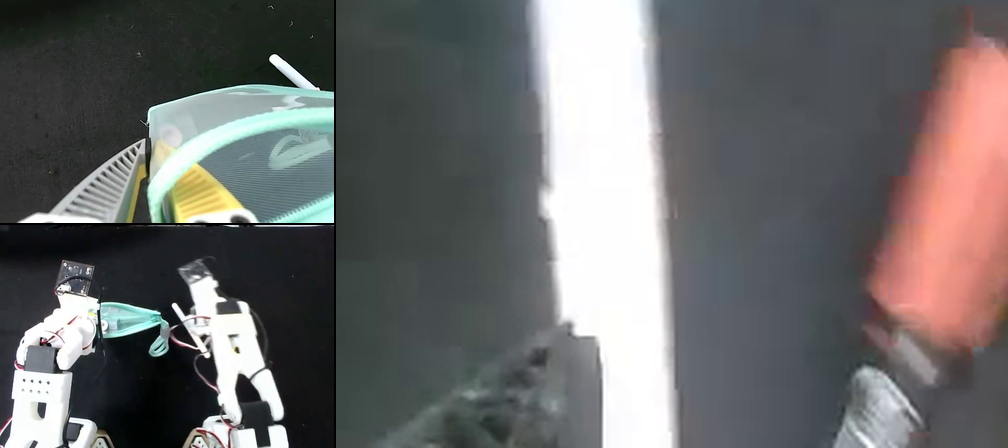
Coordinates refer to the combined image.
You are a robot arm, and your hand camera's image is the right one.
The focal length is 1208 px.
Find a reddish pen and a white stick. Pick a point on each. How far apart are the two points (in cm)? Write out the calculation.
Reddish pen: at (958, 193), depth: about 18.1 cm
White stick: at (590, 113), depth: about 18.3 cm
Gap in the image plane: about 5.7 cm
Depth gap = 18.3 - 18.1 = 0.2 cm
Straight-line distance = sqrt(gap in the image plane^2 + depth gap^2) = sqrt(5.7^2 + 0.2^2) = 5.7 cm
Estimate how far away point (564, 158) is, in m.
0.184
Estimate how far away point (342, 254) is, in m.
0.183
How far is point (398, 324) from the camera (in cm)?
18.5
